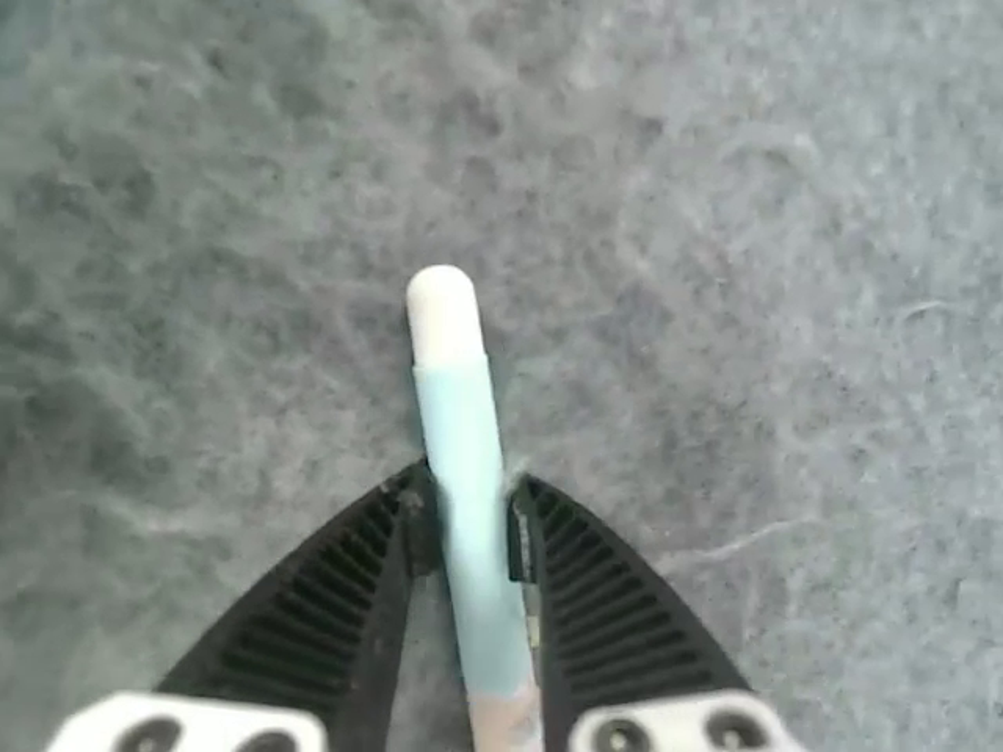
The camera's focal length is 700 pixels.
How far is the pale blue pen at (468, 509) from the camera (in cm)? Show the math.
Real span: about 1.1 cm
Edge pixels: (441, 514), (503, 504)
Span in pixels = sqrt((503 - 441)^2 + (514 - 504)^2) = 63 px
Distance = focal length * real span / span in pixels = 700 * 1.1 / 63 = 12.2 cm
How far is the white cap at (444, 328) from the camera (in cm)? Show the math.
Real span: about 1.8 cm
Edge pixels: (436, 267), (450, 364)
Span in pixels = sqrt((450 - 436)^2 + (364 - 267)^2) = 98 px
Distance = focal length * real span / span in pixels = 700 * 1.8 / 98 = 12.9 cm
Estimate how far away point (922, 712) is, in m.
0.168
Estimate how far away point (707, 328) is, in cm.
14.7
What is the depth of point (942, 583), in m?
0.168
